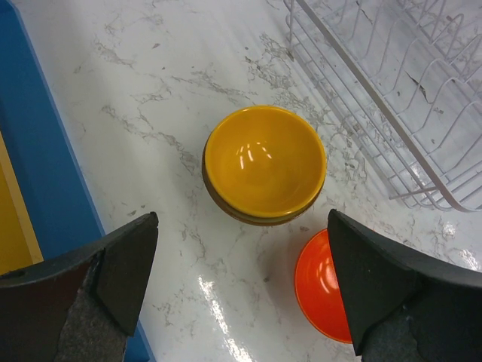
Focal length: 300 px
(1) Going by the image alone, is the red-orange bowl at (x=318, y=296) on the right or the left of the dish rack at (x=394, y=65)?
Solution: left
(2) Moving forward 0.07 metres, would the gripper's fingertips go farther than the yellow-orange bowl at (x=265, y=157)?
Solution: no
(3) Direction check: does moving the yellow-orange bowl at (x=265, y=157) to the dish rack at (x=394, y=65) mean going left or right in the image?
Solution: right
